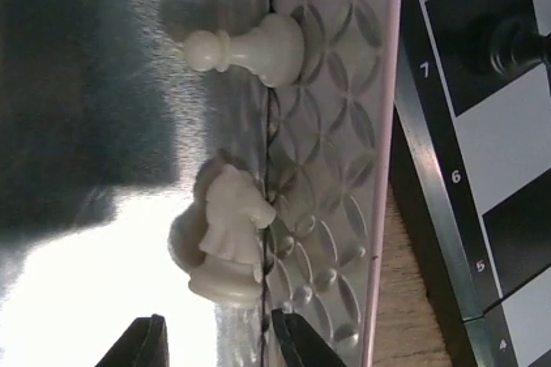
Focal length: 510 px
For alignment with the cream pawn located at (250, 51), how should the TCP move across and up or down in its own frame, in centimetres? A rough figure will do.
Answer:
1 centimetre right, 5 centimetres up
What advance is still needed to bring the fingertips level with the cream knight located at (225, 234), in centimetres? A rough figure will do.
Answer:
About 4 centimetres
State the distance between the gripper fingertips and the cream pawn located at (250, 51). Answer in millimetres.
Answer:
About 59 millimetres
